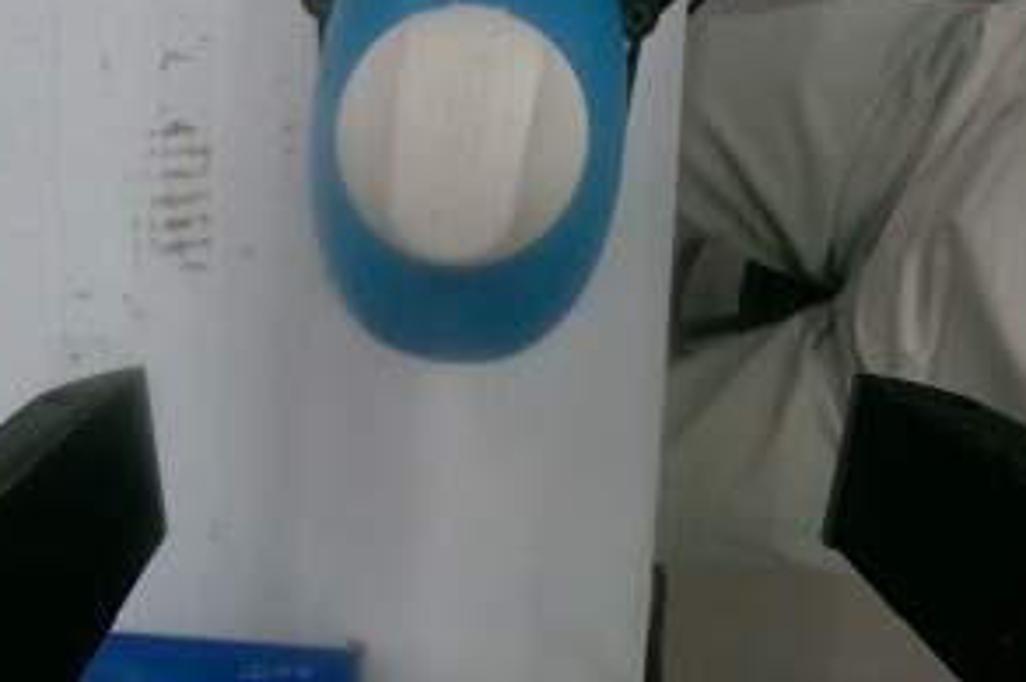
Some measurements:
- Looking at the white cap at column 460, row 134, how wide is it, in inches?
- 1.2 in
